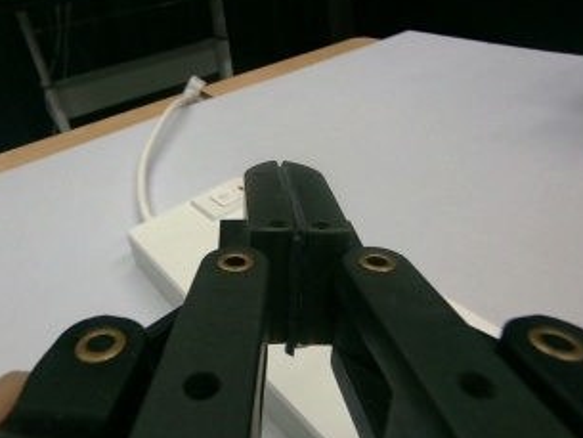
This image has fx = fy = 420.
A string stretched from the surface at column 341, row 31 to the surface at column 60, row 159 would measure 1374mm.
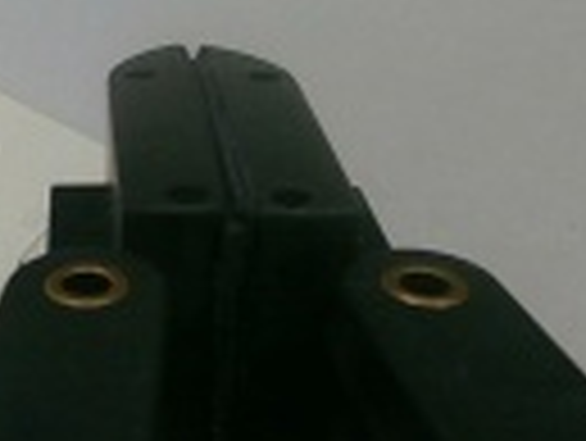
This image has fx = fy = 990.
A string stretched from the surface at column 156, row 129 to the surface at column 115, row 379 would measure 38mm.
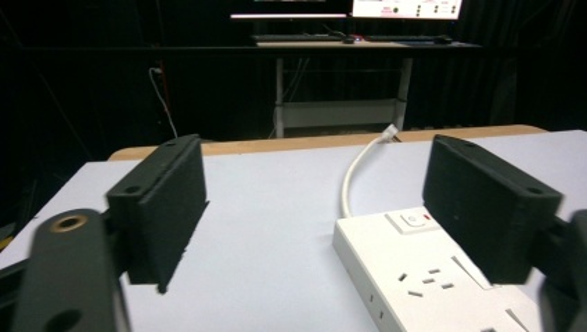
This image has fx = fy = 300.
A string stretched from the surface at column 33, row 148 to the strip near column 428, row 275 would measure 1367mm.
